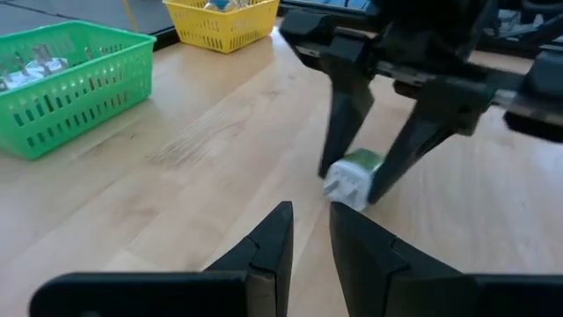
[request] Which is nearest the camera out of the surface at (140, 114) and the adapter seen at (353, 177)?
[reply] The adapter seen at (353, 177), I think.
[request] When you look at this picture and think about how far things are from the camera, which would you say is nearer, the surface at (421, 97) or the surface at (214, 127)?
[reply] The nearer one is the surface at (421, 97).
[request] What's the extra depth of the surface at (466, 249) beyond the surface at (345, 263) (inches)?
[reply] Approximately 3.4 in.
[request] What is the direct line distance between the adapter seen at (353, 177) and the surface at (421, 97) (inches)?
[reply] Looks like 2.2 in.
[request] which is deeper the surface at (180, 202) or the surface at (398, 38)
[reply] Farther: the surface at (180, 202)
